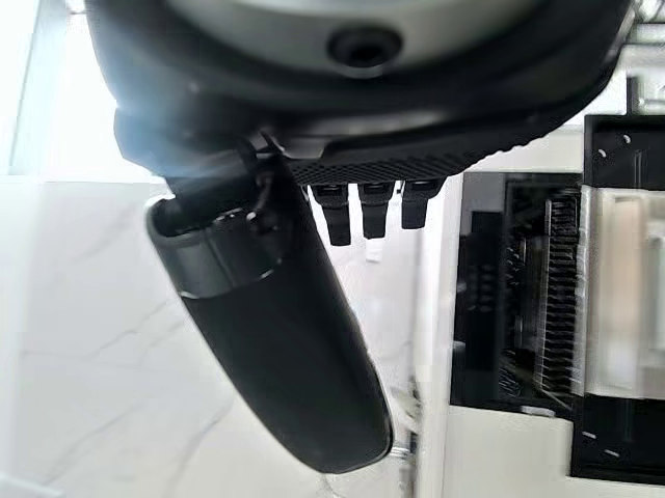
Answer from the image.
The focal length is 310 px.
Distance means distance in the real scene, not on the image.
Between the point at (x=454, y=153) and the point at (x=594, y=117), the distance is 54cm.
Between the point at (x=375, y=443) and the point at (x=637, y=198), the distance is 52cm.
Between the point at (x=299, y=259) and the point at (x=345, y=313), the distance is 2cm.
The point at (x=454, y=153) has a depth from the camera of 6cm.
